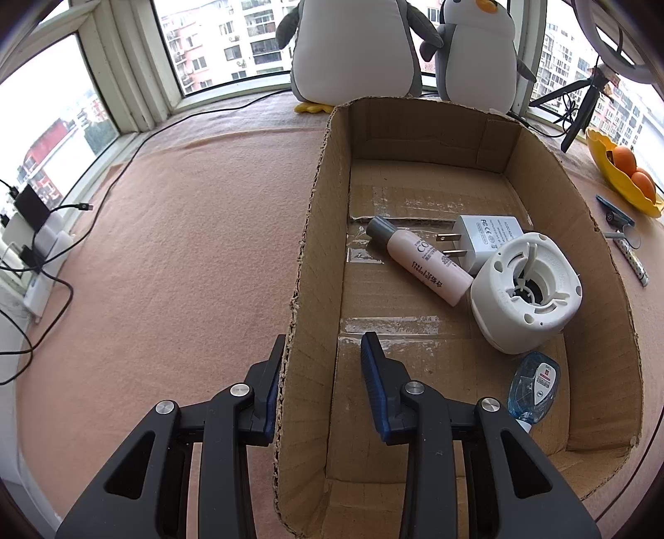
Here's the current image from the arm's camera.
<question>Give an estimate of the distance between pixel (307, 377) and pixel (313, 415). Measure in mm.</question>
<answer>18 mm.</answer>
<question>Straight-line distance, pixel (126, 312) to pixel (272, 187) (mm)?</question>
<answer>164 mm.</answer>
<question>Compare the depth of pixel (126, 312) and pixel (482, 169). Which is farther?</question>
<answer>Pixel (482, 169).</answer>
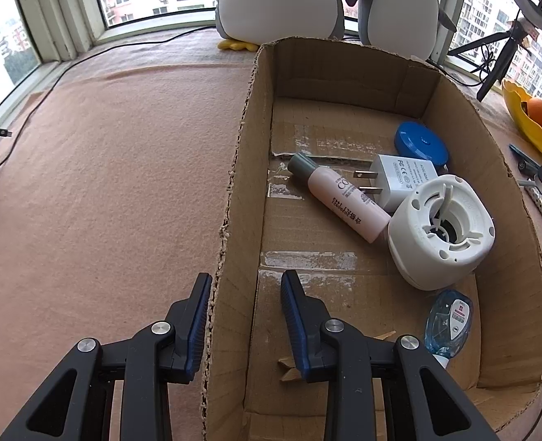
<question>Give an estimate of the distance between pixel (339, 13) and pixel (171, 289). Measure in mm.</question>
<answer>371 mm.</answer>
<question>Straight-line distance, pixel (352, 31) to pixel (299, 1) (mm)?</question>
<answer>160 mm.</answer>
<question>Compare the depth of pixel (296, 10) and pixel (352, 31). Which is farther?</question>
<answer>Pixel (352, 31).</answer>
